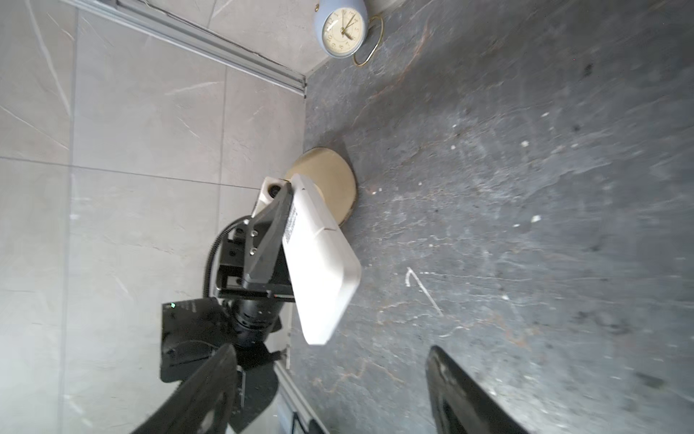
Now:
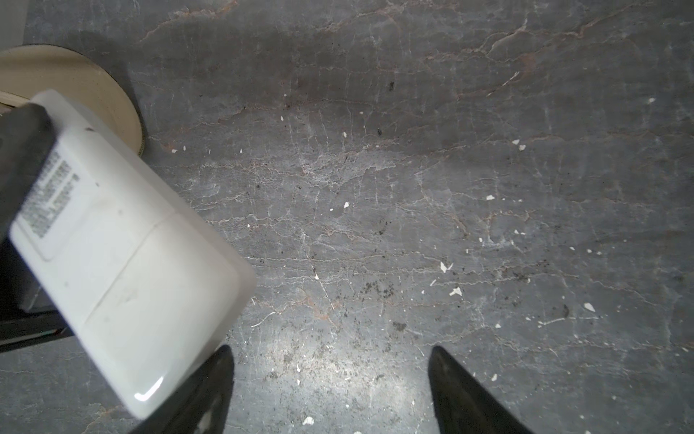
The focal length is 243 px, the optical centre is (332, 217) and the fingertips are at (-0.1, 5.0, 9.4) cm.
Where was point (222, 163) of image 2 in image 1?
[406, 196]
